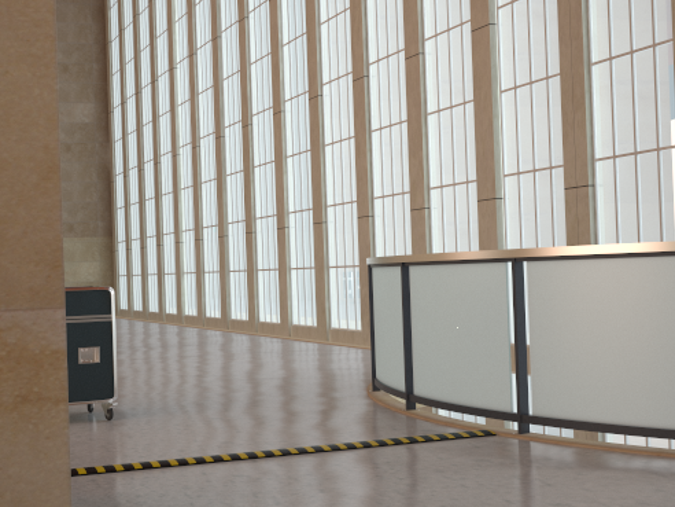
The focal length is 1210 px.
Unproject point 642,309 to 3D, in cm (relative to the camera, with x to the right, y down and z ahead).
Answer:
(259, 48, 1024)

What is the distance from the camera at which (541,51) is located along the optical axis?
2274 centimetres

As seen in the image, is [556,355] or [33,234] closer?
[33,234]

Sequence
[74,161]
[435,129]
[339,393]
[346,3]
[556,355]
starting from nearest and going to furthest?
[556,355] < [339,393] < [435,129] < [346,3] < [74,161]

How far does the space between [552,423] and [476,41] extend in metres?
15.0

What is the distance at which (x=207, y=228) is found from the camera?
4520cm

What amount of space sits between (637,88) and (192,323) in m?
29.9

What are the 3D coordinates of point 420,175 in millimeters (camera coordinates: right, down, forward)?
(1888, -1776, 27519)

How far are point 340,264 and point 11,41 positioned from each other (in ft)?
82.7

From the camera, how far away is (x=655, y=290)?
10142 millimetres

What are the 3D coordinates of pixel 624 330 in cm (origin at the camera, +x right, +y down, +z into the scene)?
(247, 66, 1038)

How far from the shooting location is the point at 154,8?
5199 centimetres

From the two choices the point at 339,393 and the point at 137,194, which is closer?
the point at 339,393

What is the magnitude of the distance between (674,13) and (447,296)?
334 inches

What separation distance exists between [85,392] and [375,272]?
154 inches

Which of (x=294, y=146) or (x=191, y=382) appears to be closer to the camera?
(x=191, y=382)

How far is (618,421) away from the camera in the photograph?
1046 centimetres

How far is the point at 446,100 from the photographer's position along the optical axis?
26.5m

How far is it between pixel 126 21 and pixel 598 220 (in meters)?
40.6

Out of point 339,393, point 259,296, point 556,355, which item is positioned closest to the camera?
point 556,355

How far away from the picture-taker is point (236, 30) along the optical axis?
135 feet

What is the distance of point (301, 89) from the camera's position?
35261 millimetres

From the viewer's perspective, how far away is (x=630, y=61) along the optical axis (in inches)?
792
